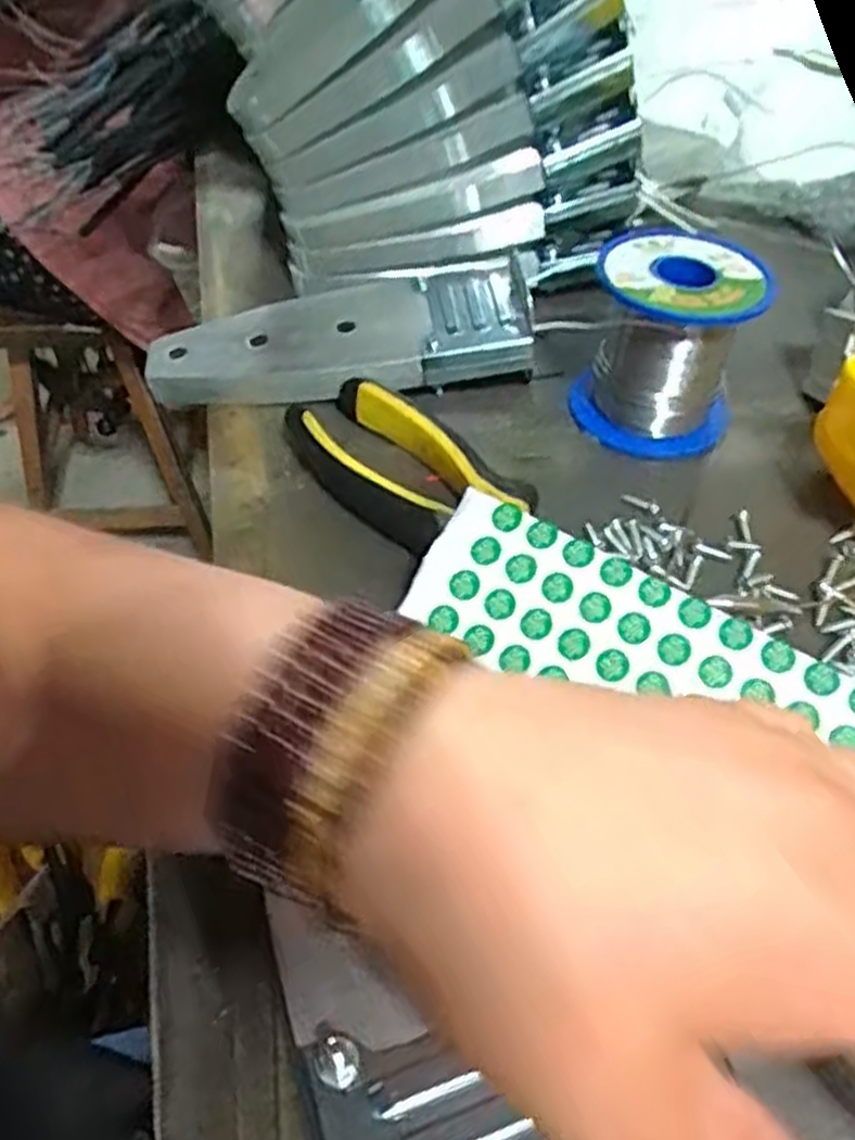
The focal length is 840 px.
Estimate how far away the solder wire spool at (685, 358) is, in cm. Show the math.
Opposite edges: (691, 232), (643, 459)
True span ≈ 9.3 cm
Span in the image = √((691 - 643)² + (459 - 232)²) = 232 px
Depth = focal length · true span / span in the image = 840 · 9.3 / 232 = 33.7 cm
